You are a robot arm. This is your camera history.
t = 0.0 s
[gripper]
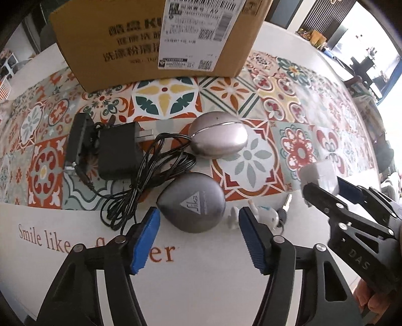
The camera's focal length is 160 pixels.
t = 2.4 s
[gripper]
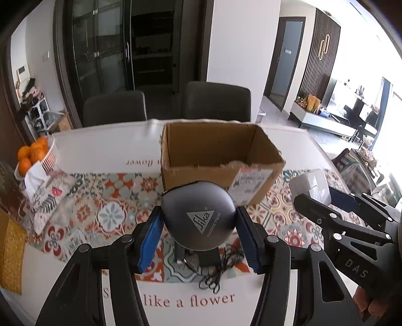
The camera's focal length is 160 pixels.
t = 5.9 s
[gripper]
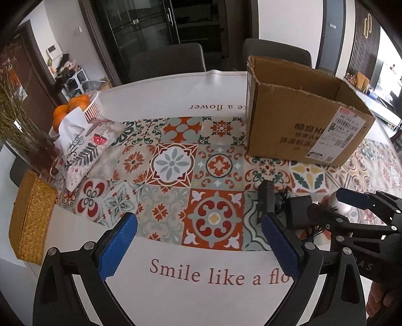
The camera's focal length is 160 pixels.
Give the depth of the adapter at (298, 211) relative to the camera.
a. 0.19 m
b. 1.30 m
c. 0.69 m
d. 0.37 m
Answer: a. 0.19 m
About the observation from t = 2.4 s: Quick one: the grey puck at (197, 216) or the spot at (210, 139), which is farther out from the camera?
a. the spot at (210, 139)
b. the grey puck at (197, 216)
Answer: a. the spot at (210, 139)
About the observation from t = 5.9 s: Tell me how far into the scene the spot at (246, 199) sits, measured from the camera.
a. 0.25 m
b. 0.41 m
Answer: a. 0.25 m
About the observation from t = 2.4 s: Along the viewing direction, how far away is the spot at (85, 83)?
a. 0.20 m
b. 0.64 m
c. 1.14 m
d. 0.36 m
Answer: c. 1.14 m
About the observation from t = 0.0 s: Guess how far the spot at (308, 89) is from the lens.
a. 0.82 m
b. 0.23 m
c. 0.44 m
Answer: b. 0.23 m
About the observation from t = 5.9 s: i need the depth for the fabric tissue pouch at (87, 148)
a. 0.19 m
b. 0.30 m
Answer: b. 0.30 m
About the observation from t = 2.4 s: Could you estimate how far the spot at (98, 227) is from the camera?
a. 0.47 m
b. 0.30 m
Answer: b. 0.30 m
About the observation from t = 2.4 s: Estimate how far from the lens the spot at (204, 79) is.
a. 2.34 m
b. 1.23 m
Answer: b. 1.23 m
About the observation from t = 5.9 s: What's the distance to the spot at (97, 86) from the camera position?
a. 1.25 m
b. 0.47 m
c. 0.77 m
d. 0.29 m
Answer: a. 1.25 m
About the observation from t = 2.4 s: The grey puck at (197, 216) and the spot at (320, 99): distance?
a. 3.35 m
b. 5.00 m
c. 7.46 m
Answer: a. 3.35 m
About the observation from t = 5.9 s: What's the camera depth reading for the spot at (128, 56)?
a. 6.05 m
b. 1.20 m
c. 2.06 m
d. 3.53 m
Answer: b. 1.20 m
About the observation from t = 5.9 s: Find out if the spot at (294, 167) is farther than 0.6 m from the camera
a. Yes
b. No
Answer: b. No
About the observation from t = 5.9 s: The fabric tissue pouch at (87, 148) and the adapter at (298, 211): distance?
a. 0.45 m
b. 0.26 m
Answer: a. 0.45 m
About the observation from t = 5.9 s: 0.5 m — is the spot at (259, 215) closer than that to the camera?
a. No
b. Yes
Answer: b. Yes
